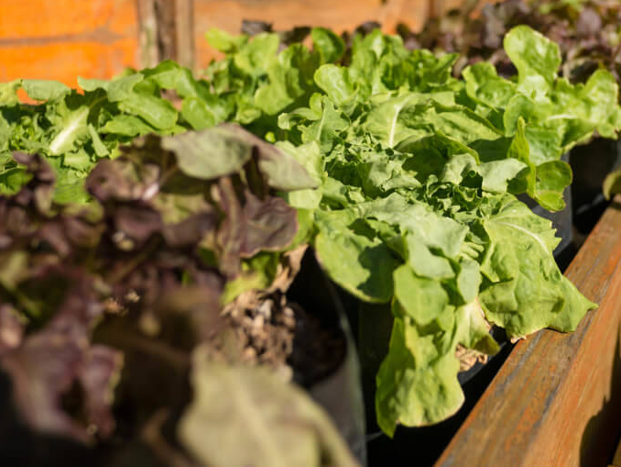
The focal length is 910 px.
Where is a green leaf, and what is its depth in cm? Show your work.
Location: (526, 274)
Endpoints: (504, 197), (546, 326)
Apparent size = √((546 − 504)² + (326 − 197)²) = 136 px
Physical size ≈ 9.2 cm
Depth = focal length × physical size / apparent size = 910 × 9.2 / 136 = 61.6 cm
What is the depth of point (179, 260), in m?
0.495
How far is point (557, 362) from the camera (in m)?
0.631
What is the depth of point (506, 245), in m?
0.611
